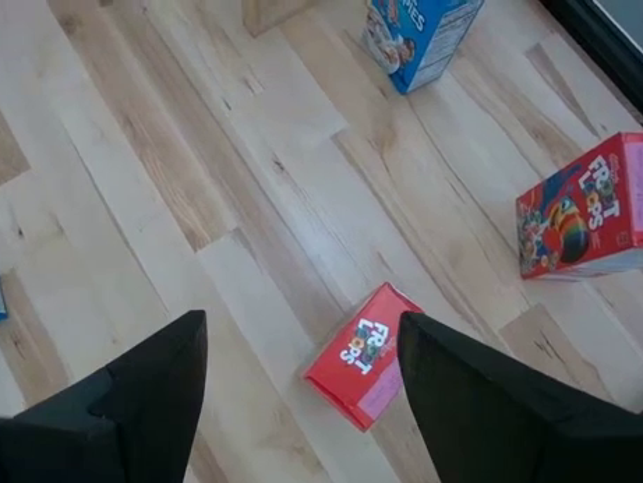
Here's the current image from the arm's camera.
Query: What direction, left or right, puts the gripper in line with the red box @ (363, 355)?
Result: right
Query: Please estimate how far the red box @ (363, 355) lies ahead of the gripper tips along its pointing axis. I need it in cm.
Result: 11.4 centimetres
